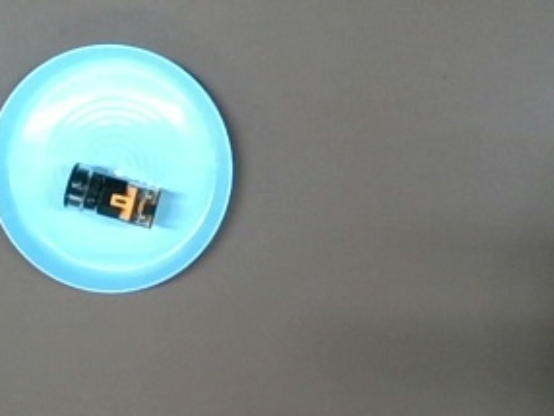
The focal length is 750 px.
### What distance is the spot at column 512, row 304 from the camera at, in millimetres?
Depth: 578 mm.

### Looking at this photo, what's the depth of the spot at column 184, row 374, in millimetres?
583 mm from the camera.

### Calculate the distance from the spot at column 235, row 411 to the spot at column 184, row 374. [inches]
approx 1.9 in

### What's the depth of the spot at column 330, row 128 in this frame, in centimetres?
The spot at column 330, row 128 sits about 57.0 cm away.

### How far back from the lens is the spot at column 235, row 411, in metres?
The spot at column 235, row 411 sits about 0.584 m away.

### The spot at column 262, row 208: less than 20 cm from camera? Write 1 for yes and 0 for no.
0

